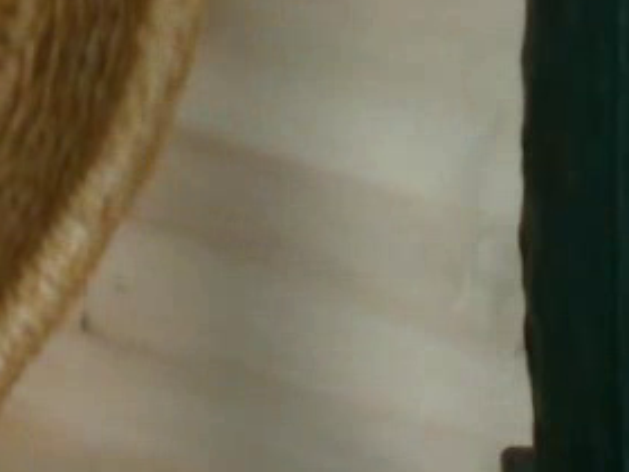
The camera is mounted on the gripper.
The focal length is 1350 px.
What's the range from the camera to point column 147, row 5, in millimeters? Point column 147, row 5 has a depth from the camera of 226mm.
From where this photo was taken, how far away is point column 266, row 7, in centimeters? In this image, the depth of point column 266, row 7 is roughly 30.1cm.
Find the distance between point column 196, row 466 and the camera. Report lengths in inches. The camera sees point column 196, row 466 at a depth of 11.7in.
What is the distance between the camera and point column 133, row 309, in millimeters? The z-distance from the camera to point column 133, row 309 is 299mm.
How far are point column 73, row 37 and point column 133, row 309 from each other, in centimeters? Between point column 73, row 37 and point column 133, row 309, the distance is 5.9cm.
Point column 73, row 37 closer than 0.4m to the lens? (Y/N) Y
